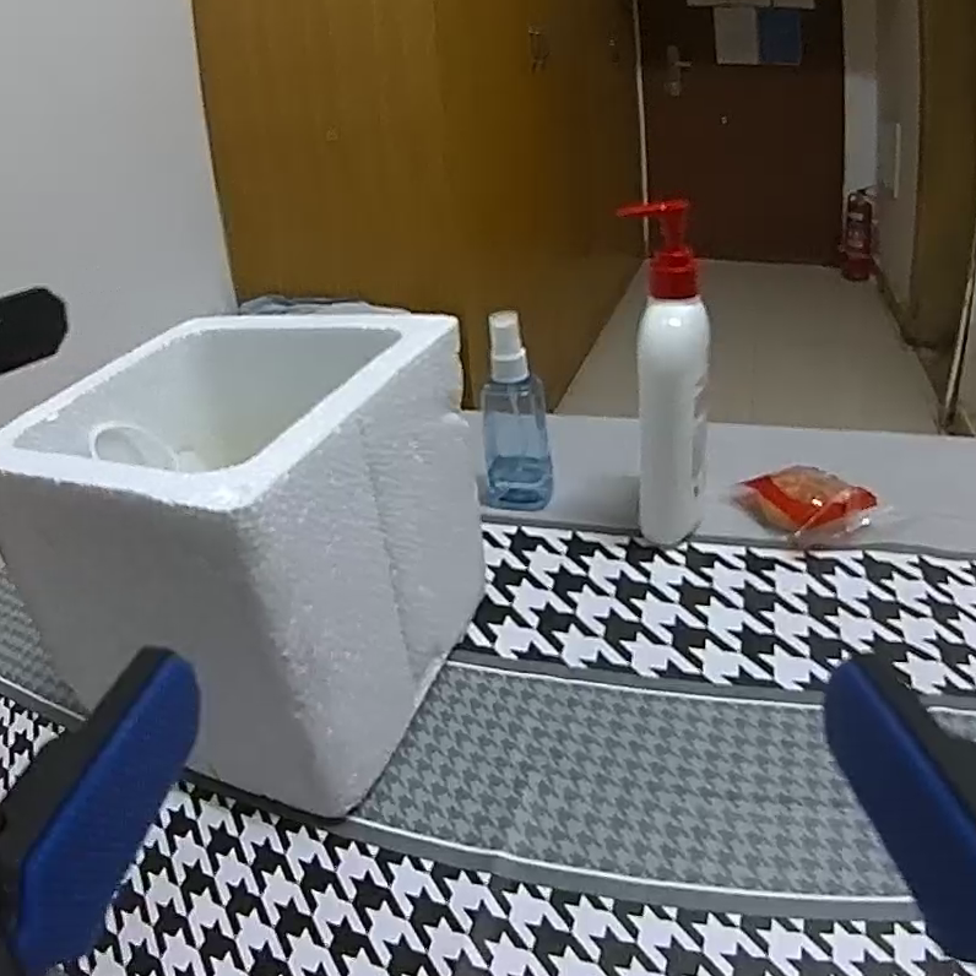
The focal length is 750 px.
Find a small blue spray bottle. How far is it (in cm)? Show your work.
Location: (511, 397)
Edge pixels: (510, 312), (521, 509)
Size in the image = √((521 - 510)² + (509 - 312)²) = 197 px
Physical size ≈ 13.2 cm
Depth = focal length × physical size / size in the image = 750 × 13.2 / 197 = 50.3 cm
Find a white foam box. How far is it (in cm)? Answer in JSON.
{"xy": [253, 497], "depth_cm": 21.6}
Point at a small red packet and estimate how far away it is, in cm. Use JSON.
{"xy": [804, 503], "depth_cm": 43.4}
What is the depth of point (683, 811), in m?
0.279
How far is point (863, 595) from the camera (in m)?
0.383
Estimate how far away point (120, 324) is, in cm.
137.0
